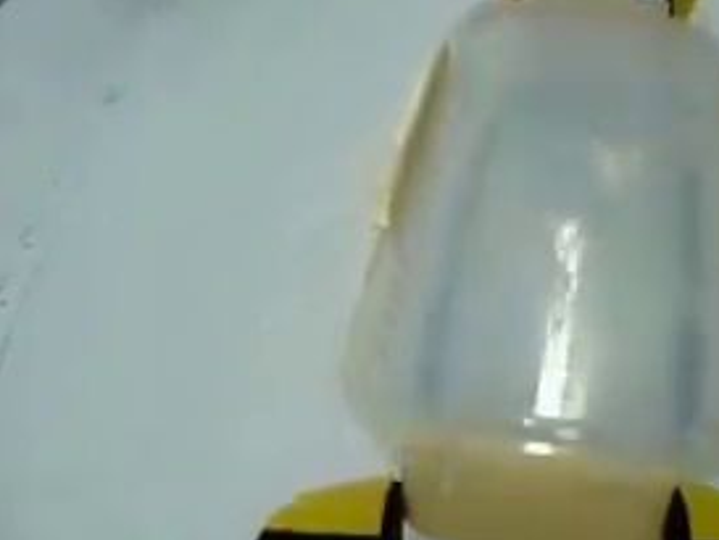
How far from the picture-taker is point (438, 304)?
19.0cm

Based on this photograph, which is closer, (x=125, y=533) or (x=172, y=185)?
(x=125, y=533)

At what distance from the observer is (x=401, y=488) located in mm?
116

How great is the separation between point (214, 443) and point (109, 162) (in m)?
0.22

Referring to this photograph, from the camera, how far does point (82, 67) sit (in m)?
0.46

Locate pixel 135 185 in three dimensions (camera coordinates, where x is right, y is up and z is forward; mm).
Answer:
(-147, 49, 335)

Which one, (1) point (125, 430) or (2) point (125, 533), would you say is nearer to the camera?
(2) point (125, 533)

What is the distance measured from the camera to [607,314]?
6.80 inches

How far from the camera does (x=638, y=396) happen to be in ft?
0.52

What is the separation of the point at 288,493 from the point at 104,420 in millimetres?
113

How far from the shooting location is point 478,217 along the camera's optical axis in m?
0.20

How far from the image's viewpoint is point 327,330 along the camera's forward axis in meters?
0.24

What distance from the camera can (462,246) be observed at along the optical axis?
198 millimetres

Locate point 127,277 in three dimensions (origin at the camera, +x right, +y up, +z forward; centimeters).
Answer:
(-13.4, -0.6, 29.8)

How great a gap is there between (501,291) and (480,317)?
1.2cm

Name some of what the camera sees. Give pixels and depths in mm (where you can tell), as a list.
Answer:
- clear plastic container [567, 248]
- white table [125, 209]: 328 mm

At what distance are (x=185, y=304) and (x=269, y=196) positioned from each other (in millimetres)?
72

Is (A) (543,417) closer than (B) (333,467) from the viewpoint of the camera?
Yes
